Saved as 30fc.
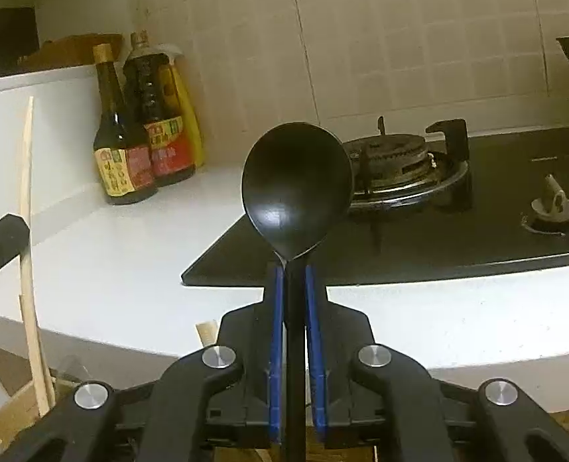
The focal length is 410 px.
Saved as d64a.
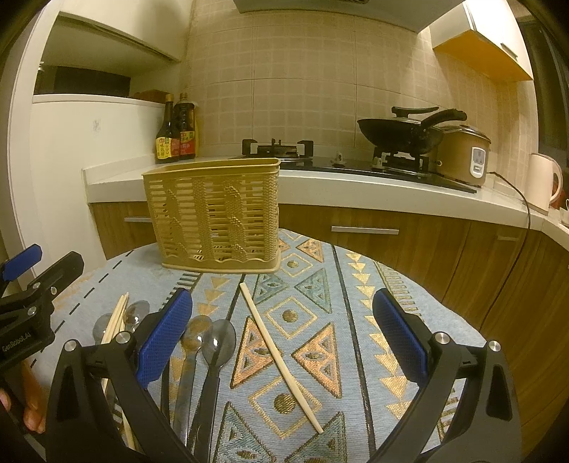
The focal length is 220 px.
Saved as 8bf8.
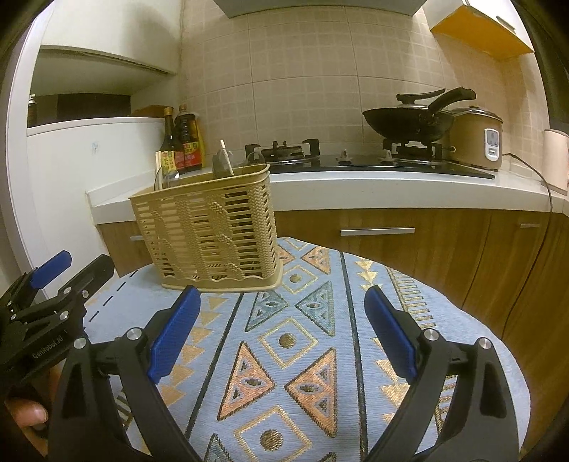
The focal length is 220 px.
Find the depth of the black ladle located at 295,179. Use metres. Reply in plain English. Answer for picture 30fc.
Somewhere near 0.124 m.
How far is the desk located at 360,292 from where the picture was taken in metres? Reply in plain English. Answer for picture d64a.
Roughly 0.258 m.
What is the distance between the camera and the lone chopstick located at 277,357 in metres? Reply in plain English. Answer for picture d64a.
Looks like 0.175 m.
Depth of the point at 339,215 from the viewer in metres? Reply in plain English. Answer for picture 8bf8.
0.367 m, roughly.
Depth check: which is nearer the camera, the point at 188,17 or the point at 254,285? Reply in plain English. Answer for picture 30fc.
The point at 254,285, I think.
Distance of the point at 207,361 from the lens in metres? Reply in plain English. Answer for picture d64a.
Depth: 0.167 m.
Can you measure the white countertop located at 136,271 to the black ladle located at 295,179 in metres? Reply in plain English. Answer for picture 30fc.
Roughly 0.310 m.
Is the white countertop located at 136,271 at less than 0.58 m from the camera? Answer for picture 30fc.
yes
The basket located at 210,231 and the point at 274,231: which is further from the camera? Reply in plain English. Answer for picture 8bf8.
The point at 274,231 is the more distant one.
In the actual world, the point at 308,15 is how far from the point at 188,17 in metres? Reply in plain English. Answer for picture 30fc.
Looks like 0.256 m.
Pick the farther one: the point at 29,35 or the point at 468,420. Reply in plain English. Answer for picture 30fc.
The point at 29,35 is the more distant one.
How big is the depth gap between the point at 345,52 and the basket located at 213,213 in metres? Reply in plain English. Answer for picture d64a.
0.455 m behind.
